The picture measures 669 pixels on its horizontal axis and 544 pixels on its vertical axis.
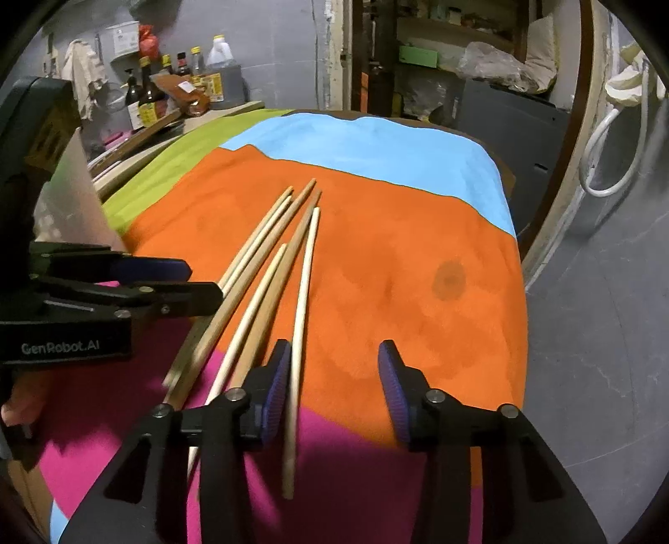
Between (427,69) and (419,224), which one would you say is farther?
(427,69)

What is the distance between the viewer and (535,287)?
0.704 meters

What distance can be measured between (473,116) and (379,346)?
1.002m

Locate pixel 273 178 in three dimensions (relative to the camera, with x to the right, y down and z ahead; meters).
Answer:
(-0.057, -0.098, 0.234)

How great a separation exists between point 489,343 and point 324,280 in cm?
10.5

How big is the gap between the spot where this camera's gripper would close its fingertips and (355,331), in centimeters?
1.5

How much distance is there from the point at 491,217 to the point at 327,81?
2.005 ft

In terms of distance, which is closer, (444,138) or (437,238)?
(437,238)

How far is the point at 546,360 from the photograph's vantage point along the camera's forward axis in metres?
0.577

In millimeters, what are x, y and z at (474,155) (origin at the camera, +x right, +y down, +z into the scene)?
(179, -155, 259)

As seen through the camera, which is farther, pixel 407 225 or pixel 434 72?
pixel 434 72

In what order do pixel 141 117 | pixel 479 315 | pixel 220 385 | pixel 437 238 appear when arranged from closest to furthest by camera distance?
pixel 220 385
pixel 479 315
pixel 437 238
pixel 141 117

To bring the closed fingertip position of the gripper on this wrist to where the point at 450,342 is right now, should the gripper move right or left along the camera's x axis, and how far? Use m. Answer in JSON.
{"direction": "right", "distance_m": 0.062}

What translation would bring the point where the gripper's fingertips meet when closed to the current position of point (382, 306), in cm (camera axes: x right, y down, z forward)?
(2.7, -2.1, 1.3)

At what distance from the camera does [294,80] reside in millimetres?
556

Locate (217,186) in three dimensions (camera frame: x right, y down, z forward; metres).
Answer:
(-0.116, -0.094, 0.229)

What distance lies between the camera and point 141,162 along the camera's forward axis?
0.364 metres

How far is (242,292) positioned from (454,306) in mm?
125

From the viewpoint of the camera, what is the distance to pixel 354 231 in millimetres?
183

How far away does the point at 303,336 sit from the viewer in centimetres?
13.1

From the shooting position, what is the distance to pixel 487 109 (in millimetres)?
658

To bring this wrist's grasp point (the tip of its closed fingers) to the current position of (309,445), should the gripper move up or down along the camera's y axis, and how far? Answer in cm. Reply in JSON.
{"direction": "down", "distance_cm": 3.4}

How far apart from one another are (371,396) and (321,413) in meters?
0.024

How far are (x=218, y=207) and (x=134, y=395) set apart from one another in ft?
0.550

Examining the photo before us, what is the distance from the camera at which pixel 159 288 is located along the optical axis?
0.104m

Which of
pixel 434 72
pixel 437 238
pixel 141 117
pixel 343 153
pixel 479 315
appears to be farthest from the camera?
pixel 434 72

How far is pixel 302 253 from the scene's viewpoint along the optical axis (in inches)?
6.65
